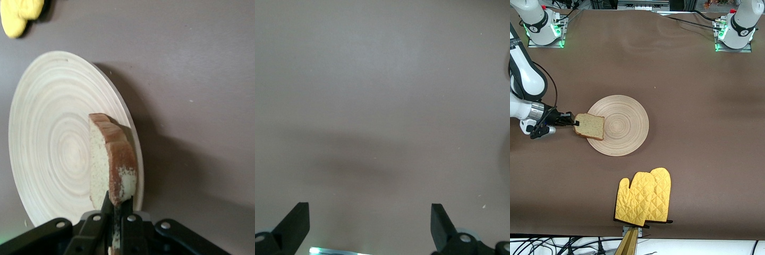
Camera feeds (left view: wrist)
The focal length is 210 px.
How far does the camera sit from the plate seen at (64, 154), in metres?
0.336 m
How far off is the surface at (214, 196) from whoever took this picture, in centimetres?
20.8 cm
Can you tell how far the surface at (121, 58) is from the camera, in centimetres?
26.7 cm
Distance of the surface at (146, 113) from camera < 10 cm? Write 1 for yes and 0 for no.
0
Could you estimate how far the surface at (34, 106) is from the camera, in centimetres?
35.1 cm
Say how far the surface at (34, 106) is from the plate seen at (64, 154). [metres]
0.097 m
